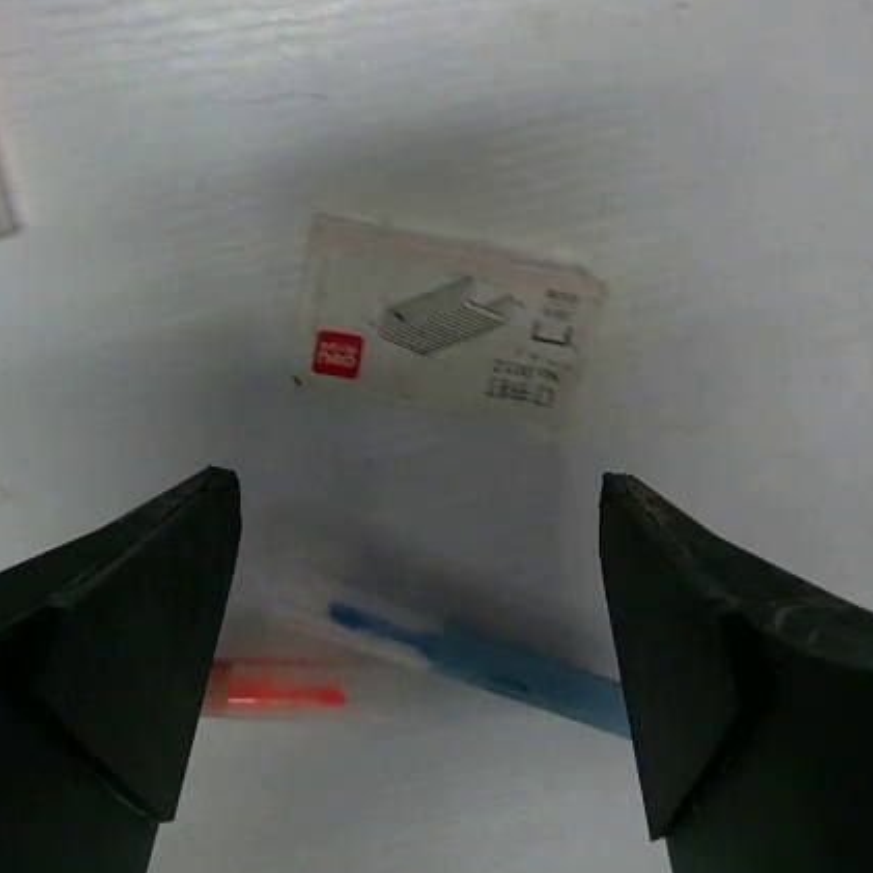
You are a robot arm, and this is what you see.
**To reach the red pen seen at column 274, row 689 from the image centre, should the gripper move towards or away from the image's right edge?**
away from

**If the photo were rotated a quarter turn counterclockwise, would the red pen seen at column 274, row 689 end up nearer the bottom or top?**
bottom

